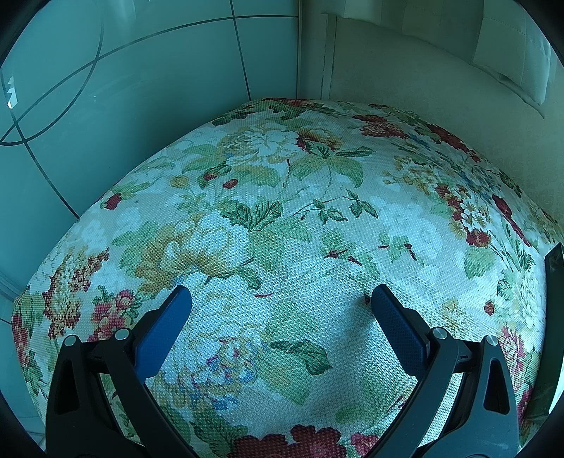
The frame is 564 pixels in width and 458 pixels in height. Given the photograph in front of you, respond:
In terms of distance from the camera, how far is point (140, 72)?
18.8cm

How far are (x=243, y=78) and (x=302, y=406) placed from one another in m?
0.469

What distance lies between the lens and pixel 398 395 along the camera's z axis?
0.268 feet

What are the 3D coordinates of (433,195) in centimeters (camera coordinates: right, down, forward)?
(14.7, -3.4, 17.2)

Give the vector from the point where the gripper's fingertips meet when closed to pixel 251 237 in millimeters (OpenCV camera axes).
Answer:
(-20, -30, 16)

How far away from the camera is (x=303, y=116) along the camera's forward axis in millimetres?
261

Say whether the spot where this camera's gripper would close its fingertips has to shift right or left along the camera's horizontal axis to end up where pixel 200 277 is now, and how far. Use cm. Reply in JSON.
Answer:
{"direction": "left", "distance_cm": 5.1}

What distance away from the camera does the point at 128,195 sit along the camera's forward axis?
0.574ft

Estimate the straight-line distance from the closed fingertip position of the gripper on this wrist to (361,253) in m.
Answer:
0.057

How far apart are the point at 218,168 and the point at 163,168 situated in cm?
6.6

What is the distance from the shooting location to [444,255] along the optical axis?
133 millimetres

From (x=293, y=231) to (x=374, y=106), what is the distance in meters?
0.335

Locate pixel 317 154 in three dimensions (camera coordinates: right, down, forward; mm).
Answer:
(35, -76, 204)

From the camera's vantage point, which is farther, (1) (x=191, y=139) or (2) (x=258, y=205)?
(1) (x=191, y=139)

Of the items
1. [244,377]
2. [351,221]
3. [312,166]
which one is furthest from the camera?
[312,166]

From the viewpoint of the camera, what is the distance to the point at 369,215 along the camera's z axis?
15.7 centimetres

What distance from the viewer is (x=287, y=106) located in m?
0.282

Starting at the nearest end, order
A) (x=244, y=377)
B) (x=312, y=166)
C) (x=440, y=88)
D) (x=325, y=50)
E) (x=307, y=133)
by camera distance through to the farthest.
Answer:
(x=244, y=377), (x=312, y=166), (x=307, y=133), (x=440, y=88), (x=325, y=50)

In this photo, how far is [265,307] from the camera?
11.8 cm

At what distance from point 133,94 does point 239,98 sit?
216 mm

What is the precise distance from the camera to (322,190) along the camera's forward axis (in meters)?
0.173

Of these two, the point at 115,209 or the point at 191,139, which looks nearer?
the point at 115,209

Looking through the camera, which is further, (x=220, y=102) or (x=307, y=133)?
(x=220, y=102)

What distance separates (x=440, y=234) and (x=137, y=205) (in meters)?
0.264

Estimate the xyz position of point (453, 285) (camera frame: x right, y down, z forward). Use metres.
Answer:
(0.125, 0.040, 0.119)

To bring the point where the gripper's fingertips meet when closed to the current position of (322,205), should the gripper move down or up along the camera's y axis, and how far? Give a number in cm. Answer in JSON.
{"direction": "up", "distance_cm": 5.4}

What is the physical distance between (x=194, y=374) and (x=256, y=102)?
0.343 metres
